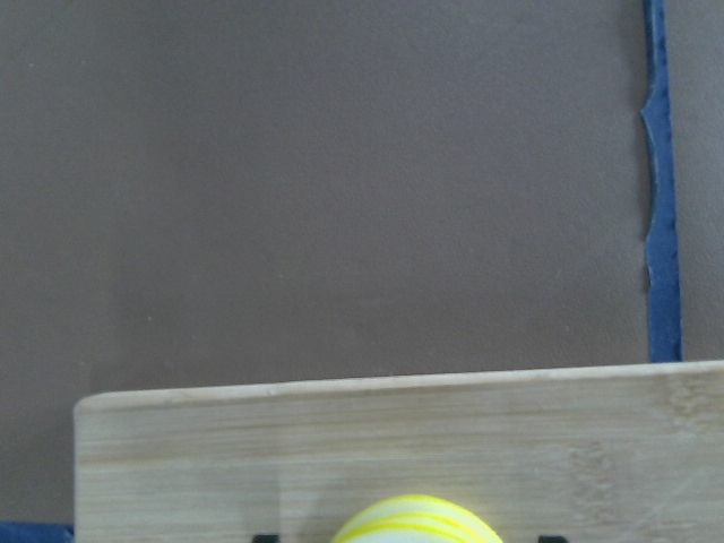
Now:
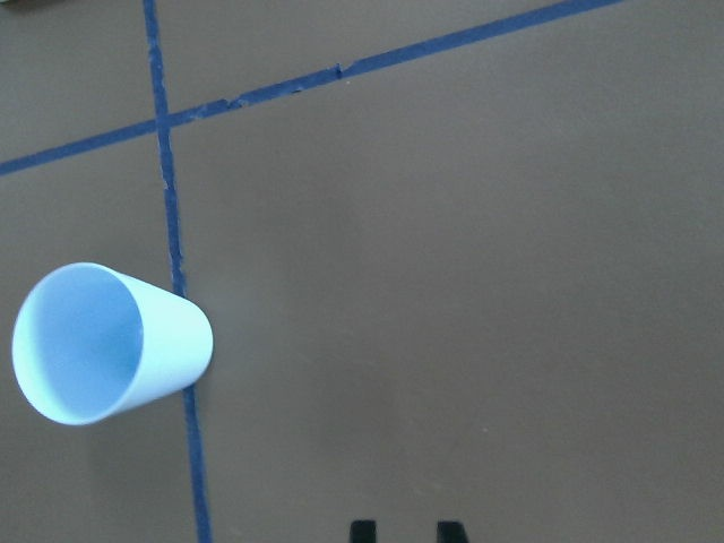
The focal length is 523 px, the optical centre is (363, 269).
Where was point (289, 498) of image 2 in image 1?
out of view
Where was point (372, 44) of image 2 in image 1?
out of view
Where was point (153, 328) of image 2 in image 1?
out of view
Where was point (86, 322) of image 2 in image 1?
out of view
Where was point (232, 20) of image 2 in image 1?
out of view
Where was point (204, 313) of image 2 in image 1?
out of view
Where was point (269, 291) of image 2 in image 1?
out of view
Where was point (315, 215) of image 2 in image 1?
out of view
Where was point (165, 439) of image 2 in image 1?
out of view
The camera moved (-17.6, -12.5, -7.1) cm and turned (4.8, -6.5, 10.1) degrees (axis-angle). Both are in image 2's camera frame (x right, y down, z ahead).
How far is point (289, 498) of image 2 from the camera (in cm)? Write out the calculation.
Same point in image 1: out of view, so can't triangulate
Depth by eye ≈ 30.2 cm
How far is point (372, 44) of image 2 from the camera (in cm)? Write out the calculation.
Same point in image 1: out of view, so can't triangulate
Depth by eye ≈ 33.3 cm
